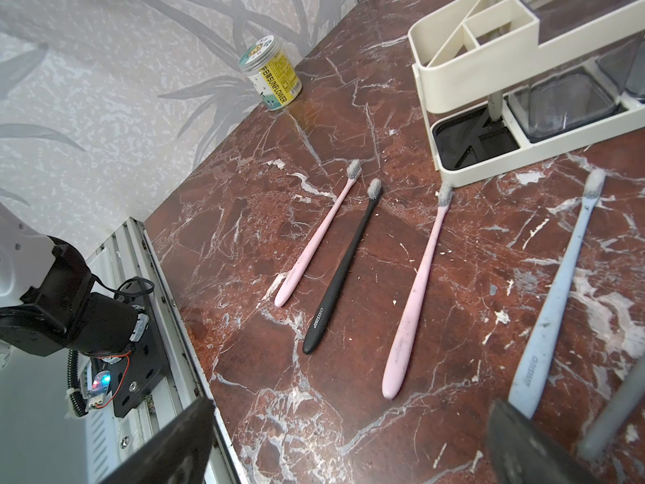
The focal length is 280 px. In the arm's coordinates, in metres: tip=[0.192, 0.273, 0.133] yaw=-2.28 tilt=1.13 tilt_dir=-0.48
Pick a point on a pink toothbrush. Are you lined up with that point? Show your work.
Pink toothbrush: at (405, 334)
Going straight down, the gripper lands at: (429, 437)
Error right in the picture: about -0.006 m
Error up in the picture: about 0.064 m
Picture right, in the arm's axes = (cos(yaw), sin(yaw)) = (cos(-2.28), sin(-2.28)) = (-0.651, -0.759)
Picture up, in the arm's axes = (-sin(yaw), cos(yaw)) = (0.759, -0.651)
Move = error right * picture right + error up * picture up = -0.006 * (-0.651, -0.759) + 0.064 * (0.759, -0.651) = (0.052, -0.037) m
New position = tip + move = (0.192, 0.273) + (0.052, -0.037) = (0.244, 0.236) m
Distance to move = sqrt(0.052^2 + (-0.037)^2) = 0.064 m
Lined up (within 0.02 m)? 0.064 >= 0.02, so no
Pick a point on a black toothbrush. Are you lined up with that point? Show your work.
Black toothbrush: at (325, 308)
Going straight down, the gripper lands at: (429, 437)
Error right in the picture: about -0.079 m
Error up in the picture: about 0.098 m
Picture right, in the arm's axes = (cos(yaw), sin(yaw)) = (cos(-2.28), sin(-2.28)) = (-0.651, -0.759)
Picture up, in the arm's axes = (-sin(yaw), cos(yaw)) = (0.759, -0.651)
Move = error right * picture right + error up * picture up = -0.079 * (-0.651, -0.759) + 0.098 * (0.759, -0.651) = (0.126, -0.004) m
New position = tip + move = (0.192, 0.273) + (0.126, -0.004) = (0.318, 0.269) m
Distance to move = sqrt(0.126^2 + (-0.004)^2) = 0.126 m
Lined up (within 0.02 m)? 0.126 >= 0.02, so no
